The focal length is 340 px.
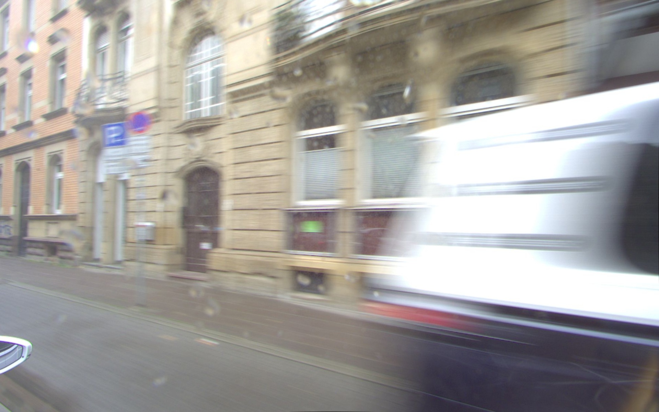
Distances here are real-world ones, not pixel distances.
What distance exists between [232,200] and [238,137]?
1.29 metres

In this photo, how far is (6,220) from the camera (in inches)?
554

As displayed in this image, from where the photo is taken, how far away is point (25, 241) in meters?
13.4

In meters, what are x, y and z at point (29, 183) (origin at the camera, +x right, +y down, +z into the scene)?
(-12.11, -1.10, 13.56)

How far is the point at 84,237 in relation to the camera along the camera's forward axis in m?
10.4

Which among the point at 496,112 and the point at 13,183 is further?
the point at 13,183

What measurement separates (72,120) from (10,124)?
578 cm

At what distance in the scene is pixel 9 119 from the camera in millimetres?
14260

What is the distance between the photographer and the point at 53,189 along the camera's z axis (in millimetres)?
12086

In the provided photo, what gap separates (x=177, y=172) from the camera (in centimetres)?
840

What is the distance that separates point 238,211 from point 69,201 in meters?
7.88

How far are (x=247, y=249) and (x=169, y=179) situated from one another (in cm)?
321

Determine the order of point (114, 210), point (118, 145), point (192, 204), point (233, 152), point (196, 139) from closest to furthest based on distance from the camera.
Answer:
point (118, 145)
point (233, 152)
point (196, 139)
point (192, 204)
point (114, 210)

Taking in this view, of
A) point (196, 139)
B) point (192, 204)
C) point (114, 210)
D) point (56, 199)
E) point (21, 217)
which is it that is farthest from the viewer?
point (21, 217)

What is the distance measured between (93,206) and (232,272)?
6612mm

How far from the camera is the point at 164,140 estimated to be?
8423mm

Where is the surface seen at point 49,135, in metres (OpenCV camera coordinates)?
(-10.11, -2.67, 12.14)

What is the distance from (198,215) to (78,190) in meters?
5.63

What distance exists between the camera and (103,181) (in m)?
10.8

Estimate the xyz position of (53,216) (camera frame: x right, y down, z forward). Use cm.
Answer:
(-952, 15, 1158)

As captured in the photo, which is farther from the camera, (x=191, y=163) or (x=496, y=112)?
(x=191, y=163)

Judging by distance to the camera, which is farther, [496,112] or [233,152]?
[233,152]

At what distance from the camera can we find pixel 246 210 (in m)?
6.90
